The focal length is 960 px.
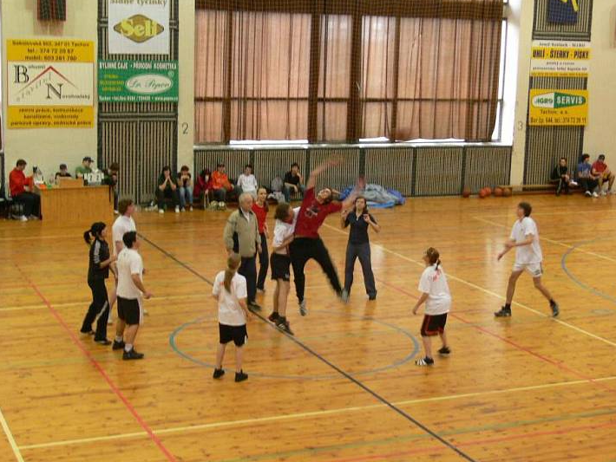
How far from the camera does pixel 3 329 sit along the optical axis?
45.6 ft

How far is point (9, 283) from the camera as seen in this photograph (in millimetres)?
16610

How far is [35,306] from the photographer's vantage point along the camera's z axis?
1519 cm

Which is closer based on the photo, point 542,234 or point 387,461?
point 387,461

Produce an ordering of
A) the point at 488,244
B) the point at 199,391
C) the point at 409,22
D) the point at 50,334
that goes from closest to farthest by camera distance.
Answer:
the point at 199,391 → the point at 50,334 → the point at 488,244 → the point at 409,22

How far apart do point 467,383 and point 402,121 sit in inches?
673

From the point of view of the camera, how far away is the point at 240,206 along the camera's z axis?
13892mm

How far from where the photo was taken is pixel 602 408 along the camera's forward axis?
1142 cm

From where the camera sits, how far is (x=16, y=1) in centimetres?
2326

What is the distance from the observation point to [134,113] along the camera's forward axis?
25.0 m

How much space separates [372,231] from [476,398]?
1102 cm

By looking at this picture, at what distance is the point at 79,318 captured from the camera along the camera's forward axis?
1454 centimetres

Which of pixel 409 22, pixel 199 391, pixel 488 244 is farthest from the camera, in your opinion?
pixel 409 22

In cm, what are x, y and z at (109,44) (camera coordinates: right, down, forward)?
(-508, -478, 2441)

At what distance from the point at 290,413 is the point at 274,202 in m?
15.6

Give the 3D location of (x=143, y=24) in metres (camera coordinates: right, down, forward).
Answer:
(-4.26, -5.34, 24.67)

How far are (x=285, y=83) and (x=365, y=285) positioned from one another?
12.0 m

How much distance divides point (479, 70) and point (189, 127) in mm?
9237

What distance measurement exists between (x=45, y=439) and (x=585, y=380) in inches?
266

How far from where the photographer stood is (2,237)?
2066 centimetres

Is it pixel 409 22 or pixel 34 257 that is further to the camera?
pixel 409 22

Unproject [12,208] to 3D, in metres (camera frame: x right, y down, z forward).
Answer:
(-7.11, -0.54, 22.95)

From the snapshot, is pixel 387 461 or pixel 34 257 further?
pixel 34 257
